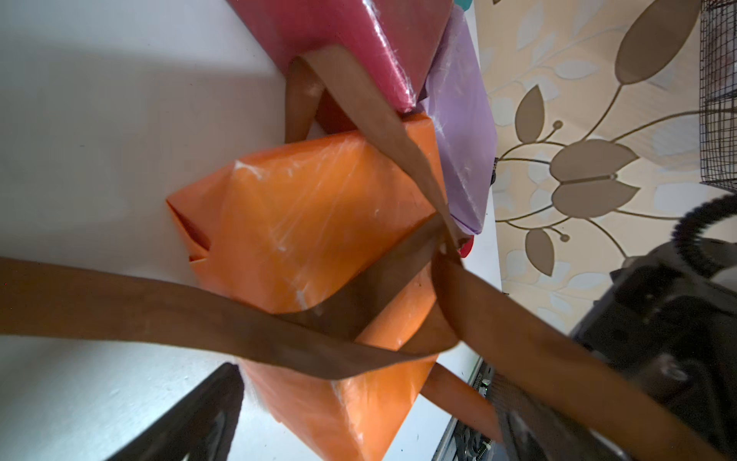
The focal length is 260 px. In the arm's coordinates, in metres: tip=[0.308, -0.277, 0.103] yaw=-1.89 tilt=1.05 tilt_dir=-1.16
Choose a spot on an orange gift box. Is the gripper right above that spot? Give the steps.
Orange gift box: pixel (298, 223)
Going straight down, the gripper lands at: (349, 370)
Offset right in the picture ≈ -0.025 m
Offset up in the picture ≈ 0.052 m
Picture right, in the arm's axes = (cos(yaw), sin(yaw)) = (cos(-1.89), sin(-1.89)) = (-0.314, -0.949)
Picture up, in the arm's axes = (-sin(yaw), cos(yaw)) = (0.949, -0.314)
Move = offset right * picture right + offset up * picture up = -0.025 * (-0.314, -0.949) + 0.052 * (0.949, -0.314) = (0.057, 0.007) m
New position = tip + move = (0.308, -0.277) + (0.057, 0.007) = (0.365, -0.270) m
Length of the move = sqrt(0.057^2 + 0.007^2) = 0.057 m
Lined up (within 0.02 m)? 0.057 >= 0.02, so no
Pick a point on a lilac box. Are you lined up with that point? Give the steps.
Lilac box: pixel (462, 139)
Going straight down, the gripper lands at: (349, 370)
Offset right in the picture ≈ 0.118 m
Offset up in the picture ≈ 0.133 m
Picture right, in the arm's axes = (cos(yaw), sin(yaw)) = (cos(-1.89), sin(-1.89)) = (-0.314, -0.949)
Picture up, in the arm's axes = (-sin(yaw), cos(yaw)) = (0.949, -0.314)
Move = offset right * picture right + offset up * picture up = 0.118 * (-0.314, -0.949) + 0.133 * (0.949, -0.314) = (0.089, -0.154) m
New position = tip + move = (0.308, -0.277) + (0.089, -0.154) = (0.397, -0.431) m
Length of the move = sqrt(0.089^2 + (-0.154)^2) = 0.178 m
Lined up (within 0.02 m)? 0.178 >= 0.02, so no
